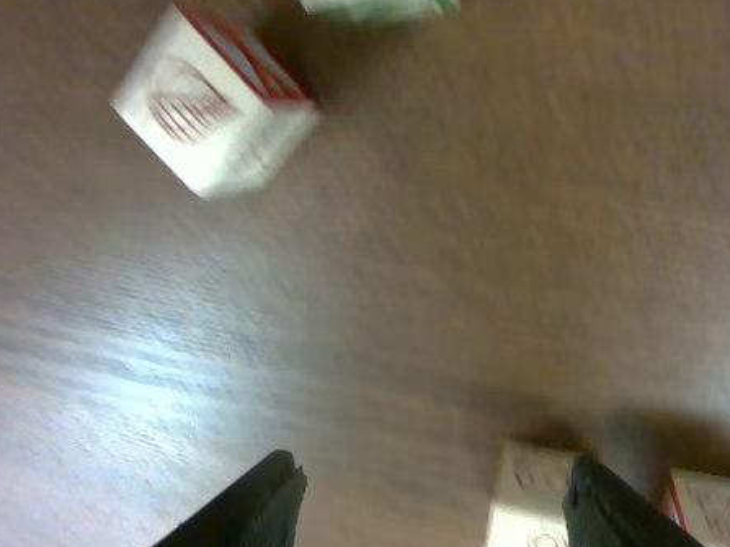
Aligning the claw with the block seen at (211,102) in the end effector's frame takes 5 centimetres to the left and 6 centimetres up.
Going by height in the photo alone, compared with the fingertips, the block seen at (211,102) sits higher.
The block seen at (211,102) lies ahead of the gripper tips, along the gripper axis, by 6 centimetres.
